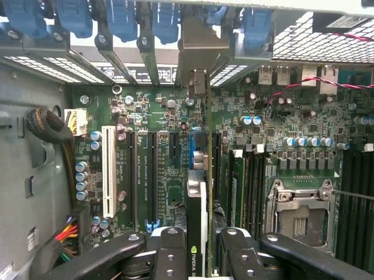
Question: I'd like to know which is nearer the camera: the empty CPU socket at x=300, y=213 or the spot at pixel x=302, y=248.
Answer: The spot at pixel x=302, y=248.

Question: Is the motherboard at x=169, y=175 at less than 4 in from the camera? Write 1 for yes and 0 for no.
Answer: 0

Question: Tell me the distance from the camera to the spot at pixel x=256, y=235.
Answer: About 9 in.

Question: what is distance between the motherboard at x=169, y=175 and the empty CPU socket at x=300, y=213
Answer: About 6 in.

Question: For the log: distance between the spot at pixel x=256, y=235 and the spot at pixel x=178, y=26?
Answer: About 8 in.

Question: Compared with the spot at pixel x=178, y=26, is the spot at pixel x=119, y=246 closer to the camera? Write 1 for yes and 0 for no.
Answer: 1

